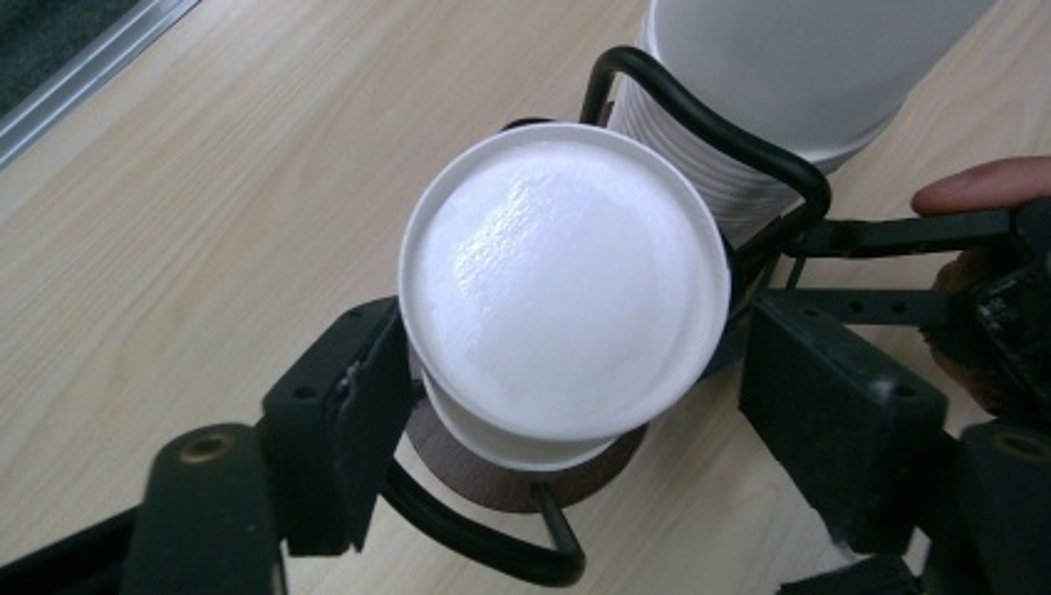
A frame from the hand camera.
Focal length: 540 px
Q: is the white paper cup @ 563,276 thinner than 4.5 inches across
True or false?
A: true
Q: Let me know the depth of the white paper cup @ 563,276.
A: about 99 millimetres
